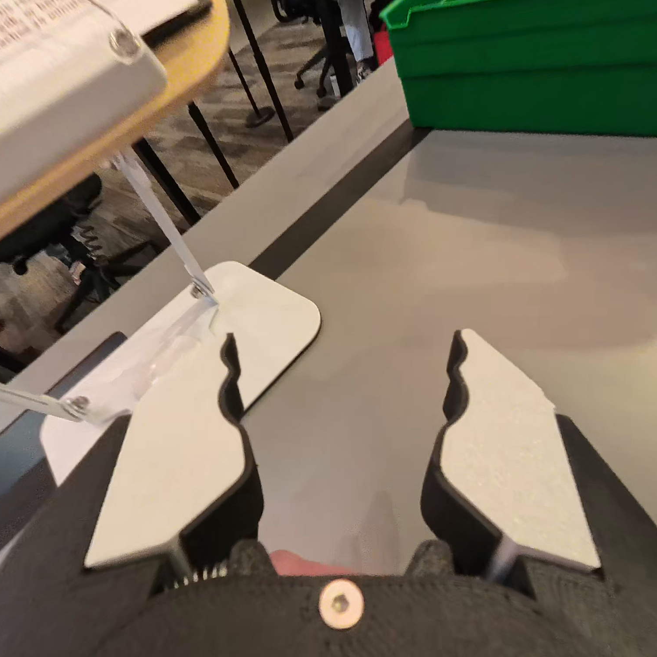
Using depth, how far is point 194,164 from point 553,43? Tell me briefly.
Looks like 287 cm.

Find the difference in distance from the camera, point 253,88 versus point 542,493. Tell me briefly.
by 331 cm

At what distance from the camera does point 194,164 appear? Answer in a sentence.
It's about 273 cm away.

Roughly how far is point 566,366 from point 253,88 in the actual scene? Tell me briefly.
Just about 389 cm.

How far is it from point 542,493 over to point 572,92? Answer in a sentence.
It's about 35 cm.

Tell me the distance from the viewpoint to point 572,92. Answer in a sentence.
That's 29 cm.

